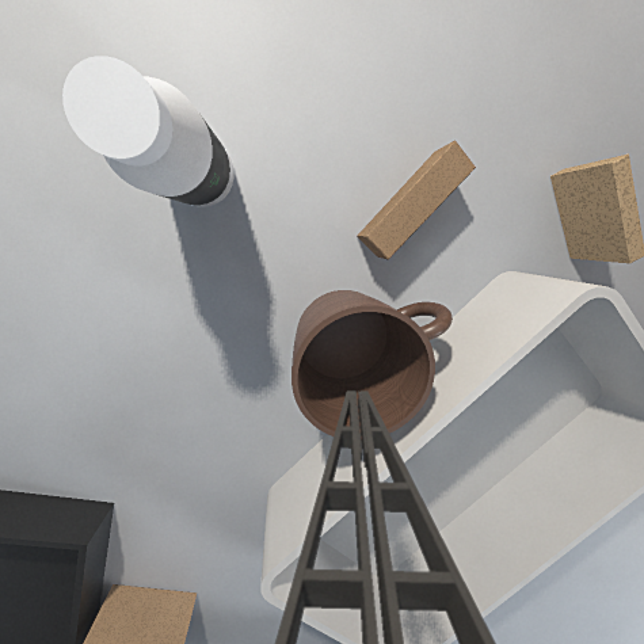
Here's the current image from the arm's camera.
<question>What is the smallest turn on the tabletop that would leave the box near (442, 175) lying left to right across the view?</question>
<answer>47 degrees</answer>
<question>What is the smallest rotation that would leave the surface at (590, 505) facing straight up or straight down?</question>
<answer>90 degrees</answer>
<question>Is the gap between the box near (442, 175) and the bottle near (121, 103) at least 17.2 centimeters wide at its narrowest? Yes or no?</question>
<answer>no</answer>
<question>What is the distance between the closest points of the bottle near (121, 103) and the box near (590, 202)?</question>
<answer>23.3 centimeters</answer>
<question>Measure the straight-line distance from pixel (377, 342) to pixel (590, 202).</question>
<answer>17.7 centimeters</answer>
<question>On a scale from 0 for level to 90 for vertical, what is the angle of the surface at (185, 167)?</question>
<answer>66 degrees</answer>
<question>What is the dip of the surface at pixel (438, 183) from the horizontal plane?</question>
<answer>0 degrees</answer>
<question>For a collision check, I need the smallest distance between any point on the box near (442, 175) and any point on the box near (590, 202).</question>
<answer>7.7 centimeters</answer>
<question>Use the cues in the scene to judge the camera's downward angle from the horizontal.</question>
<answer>73 degrees</answer>
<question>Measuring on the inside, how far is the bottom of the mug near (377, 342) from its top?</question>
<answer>7.1 centimeters</answer>
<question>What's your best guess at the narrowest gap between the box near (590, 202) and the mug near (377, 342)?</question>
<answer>12.6 centimeters</answer>
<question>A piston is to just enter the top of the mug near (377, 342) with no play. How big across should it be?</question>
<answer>7.7 centimeters</answer>
